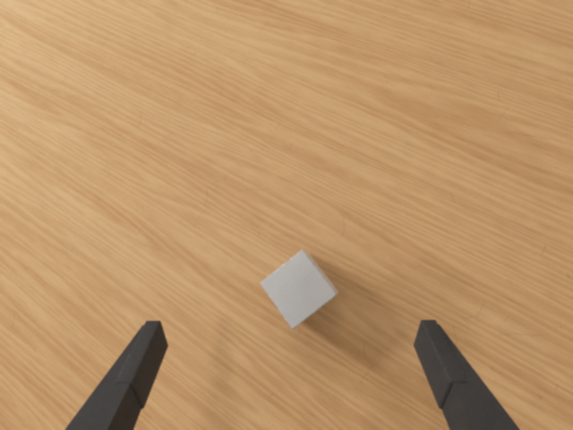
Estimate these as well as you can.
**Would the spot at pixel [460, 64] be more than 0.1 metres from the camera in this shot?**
yes

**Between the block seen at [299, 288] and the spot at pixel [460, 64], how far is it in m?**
0.179

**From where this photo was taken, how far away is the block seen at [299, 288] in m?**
0.164

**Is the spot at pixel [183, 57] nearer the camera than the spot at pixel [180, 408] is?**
no

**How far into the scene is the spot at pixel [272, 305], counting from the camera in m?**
0.194

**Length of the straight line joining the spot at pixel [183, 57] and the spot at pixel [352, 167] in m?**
0.162

